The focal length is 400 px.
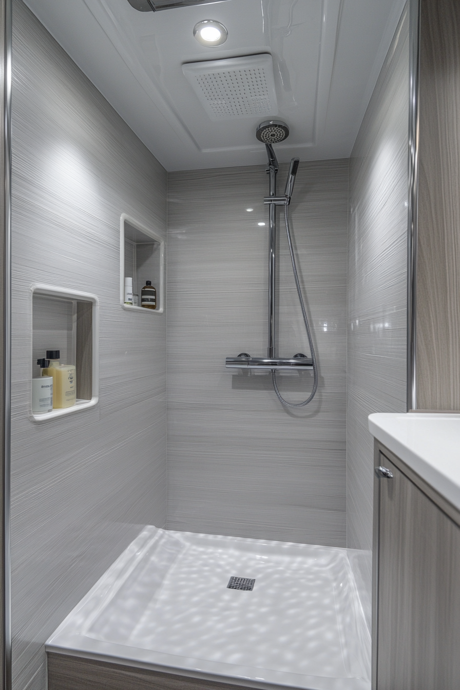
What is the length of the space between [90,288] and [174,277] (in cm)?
83

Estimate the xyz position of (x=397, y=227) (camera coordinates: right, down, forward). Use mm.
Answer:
(456, -319, 1085)

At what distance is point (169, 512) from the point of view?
7.32 ft

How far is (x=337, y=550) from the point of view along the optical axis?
193 cm

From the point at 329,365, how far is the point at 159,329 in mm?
913

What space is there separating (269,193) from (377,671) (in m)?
1.91

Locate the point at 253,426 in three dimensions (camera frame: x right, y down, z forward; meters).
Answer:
(0.12, 0.44, 2.13)

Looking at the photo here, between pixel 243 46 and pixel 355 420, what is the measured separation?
1.48 meters

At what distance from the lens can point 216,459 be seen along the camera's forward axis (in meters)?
2.17

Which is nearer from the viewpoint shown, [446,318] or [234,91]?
[446,318]

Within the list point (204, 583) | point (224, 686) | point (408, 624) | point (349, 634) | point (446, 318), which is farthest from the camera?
point (204, 583)

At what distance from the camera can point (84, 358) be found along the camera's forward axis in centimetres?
145

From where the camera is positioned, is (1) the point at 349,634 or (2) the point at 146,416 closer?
(1) the point at 349,634

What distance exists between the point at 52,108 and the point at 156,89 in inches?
17.8

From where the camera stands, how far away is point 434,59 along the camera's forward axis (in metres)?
0.93

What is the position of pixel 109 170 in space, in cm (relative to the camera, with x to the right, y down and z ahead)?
(-47, -68, 156)

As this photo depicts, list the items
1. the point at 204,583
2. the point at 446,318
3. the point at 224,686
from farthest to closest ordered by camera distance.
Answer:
the point at 204,583 → the point at 224,686 → the point at 446,318

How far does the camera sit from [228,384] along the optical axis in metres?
2.16

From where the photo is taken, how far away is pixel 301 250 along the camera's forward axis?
6.86ft

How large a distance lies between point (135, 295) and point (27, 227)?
0.84 metres

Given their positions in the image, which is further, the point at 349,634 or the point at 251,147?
the point at 251,147

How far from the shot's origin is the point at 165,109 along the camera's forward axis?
5.30 ft

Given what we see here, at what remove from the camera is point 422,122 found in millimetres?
936
